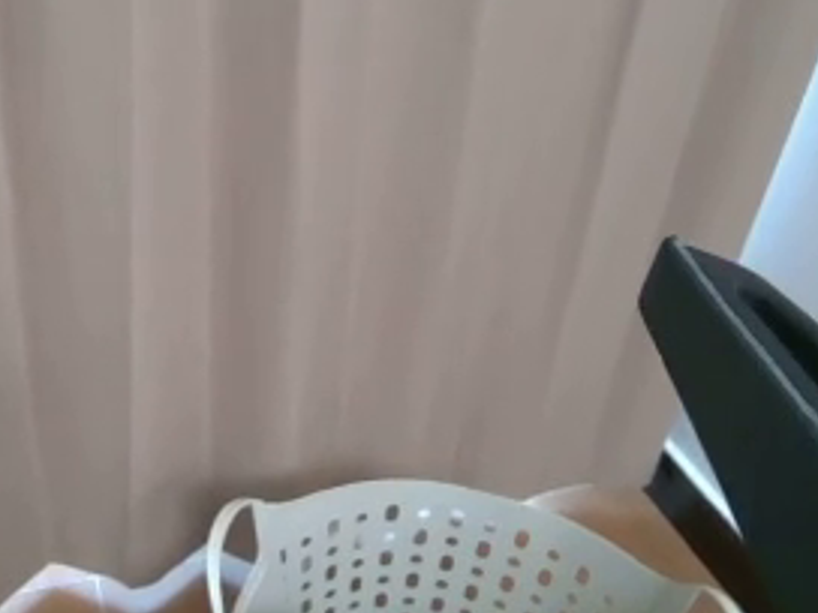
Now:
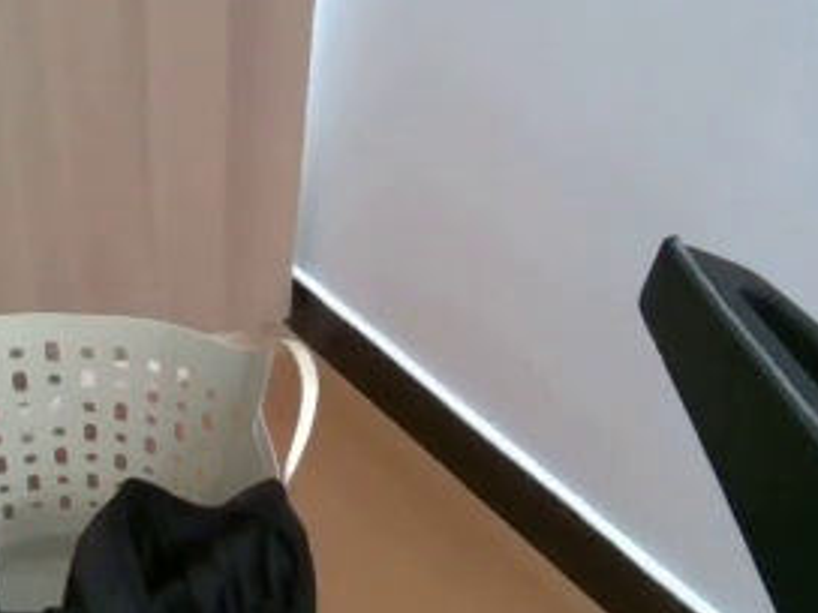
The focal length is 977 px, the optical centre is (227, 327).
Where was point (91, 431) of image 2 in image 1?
[472, 591]
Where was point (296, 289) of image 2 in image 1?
[663, 461]
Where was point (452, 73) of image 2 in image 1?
out of view
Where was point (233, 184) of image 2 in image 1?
[627, 365]
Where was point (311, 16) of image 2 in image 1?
[746, 227]
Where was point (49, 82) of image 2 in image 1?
[490, 266]
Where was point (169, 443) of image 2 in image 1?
out of view
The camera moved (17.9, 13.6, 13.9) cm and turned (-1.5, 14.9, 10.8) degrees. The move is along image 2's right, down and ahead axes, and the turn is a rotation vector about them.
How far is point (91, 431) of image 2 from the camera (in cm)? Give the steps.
In image 1: (472, 591)
Lens distortion: small
With the camera's turn undone = (472, 591) rotated by (1.5, -14.9, -10.8) degrees = (254, 530)
Parallax in x = 254 − 91 = 163 px
Pixels from centre = 254 − 227 = 27 px
Depth = (focal length × move right − pixels from centre × move ahead) / parallax = (977 × 17.9 − 27 × 13.9) / 163 = (17488.3 − 375.3) / 163 = 17113 / 163 = 105.0 cm
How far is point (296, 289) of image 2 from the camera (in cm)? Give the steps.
In image 1: (663, 461)
Lens distortion: small
With the camera's turn undone = (663, 461) rotated by (1.5, -14.9, -10.8) degrees = (398, 371)
Parallax in x = 398 − 296 = 102 px
Pixels from centre = 398 − 227 = 171 px
Depth = (focal length × move right − pixels from centre × move ahead) / parallax = (977 × 17.9 − 171 × 13.9) / 102 = (17488.3 − 2376.9) / 102 = 15111.4 / 102 = 148.2 cm
